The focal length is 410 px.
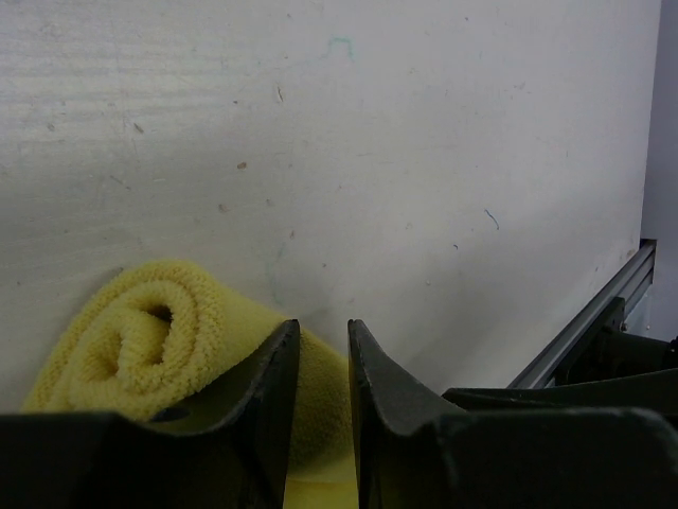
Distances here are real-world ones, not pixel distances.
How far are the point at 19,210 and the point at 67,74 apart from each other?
0.035 metres

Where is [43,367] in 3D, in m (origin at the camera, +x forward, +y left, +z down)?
(0.102, 0.076, 0.027)

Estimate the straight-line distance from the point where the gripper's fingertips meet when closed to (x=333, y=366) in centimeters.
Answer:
1.5

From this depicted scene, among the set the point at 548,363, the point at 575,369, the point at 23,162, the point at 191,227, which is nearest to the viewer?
the point at 23,162

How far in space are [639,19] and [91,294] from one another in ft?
1.865

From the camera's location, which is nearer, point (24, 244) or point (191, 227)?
point (24, 244)

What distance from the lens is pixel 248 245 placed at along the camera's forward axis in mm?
141

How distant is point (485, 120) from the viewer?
0.241 m

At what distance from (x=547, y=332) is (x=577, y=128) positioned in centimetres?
17.7

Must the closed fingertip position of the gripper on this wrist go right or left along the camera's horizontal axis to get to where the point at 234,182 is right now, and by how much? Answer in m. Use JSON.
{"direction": "left", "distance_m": 0.028}

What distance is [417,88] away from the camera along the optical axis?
7.63 inches

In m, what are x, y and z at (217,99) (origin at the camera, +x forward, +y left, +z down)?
(0.127, 0.040, -0.049)

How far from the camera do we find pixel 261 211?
0.143 m

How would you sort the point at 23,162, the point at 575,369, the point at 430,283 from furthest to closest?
the point at 575,369 > the point at 430,283 > the point at 23,162

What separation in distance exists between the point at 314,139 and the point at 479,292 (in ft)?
0.523

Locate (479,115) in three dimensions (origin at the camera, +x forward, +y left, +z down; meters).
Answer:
(0.235, -0.076, -0.082)

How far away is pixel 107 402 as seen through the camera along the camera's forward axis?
9.4 centimetres

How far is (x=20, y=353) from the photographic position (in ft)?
0.330

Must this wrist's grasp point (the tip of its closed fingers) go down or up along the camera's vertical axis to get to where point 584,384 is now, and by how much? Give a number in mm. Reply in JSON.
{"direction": "down", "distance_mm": 22}

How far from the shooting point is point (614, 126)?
16.79 inches

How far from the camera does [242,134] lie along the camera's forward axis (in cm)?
13.5

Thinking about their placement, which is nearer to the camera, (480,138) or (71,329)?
(71,329)

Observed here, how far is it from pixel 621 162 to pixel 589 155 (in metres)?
0.117

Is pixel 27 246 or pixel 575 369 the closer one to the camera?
pixel 27 246

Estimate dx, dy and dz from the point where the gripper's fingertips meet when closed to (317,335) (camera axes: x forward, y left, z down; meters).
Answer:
(0.021, 0.004, 0.007)

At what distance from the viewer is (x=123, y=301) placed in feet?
0.347

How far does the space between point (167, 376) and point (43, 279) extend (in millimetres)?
41
